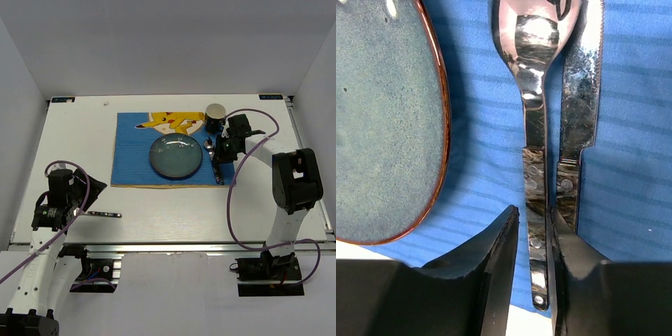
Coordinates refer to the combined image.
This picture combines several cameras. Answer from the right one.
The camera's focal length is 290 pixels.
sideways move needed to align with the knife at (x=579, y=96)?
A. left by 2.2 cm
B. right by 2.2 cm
B
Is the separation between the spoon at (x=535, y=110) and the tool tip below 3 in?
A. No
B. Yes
B
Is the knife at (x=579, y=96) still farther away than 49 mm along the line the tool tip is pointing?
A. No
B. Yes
A
